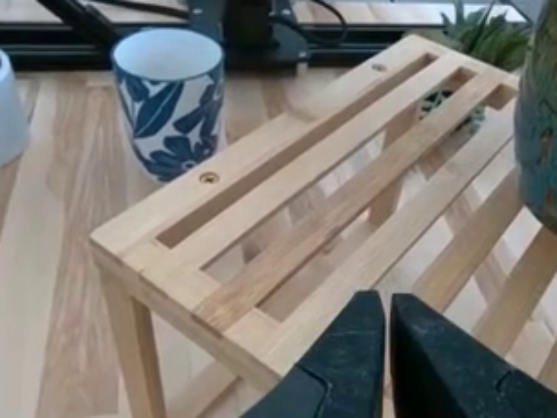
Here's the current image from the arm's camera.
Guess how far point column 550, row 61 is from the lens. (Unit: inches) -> roughly 7.8 inches
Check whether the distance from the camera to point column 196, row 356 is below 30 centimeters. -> no
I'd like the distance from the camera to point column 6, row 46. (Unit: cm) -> roughly 73.1 centimeters
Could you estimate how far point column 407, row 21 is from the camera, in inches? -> roughly 32.3 inches
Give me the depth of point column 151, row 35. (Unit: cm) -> roughly 53.2 centimeters
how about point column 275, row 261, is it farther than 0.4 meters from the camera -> no
